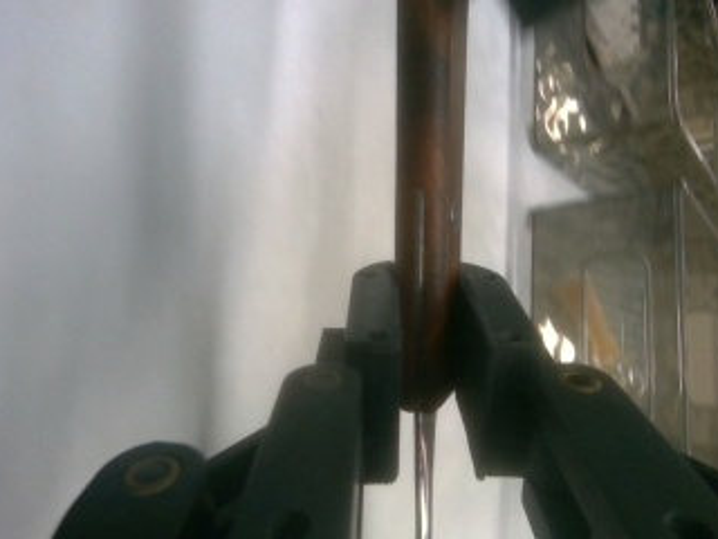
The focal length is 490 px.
How much distance separates the camera from the handle at x=427, y=225?

8.7 centimeters

Looking at this photo, is the spot at pixel x=97, y=286 farther from the camera than the spot at pixel x=344, y=178? Reply YES or NO.

NO

How much greater is the camera distance to the spot at pixel x=52, y=326 than to the spot at pixel x=182, y=474?

4.8 centimeters

Looking at this photo, what's the depth of the spot at pixel x=573, y=120?

26.3 centimeters

Measure how far the spot at pixel x=52, y=326 and the handle at x=427, y=225 are from each other.

8.2 centimeters

Tell me the distance between the camera and the spot at pixel x=117, y=144.

11.7 centimeters

Depth estimate for the spot at pixel x=106, y=162, please.

11.5 centimeters

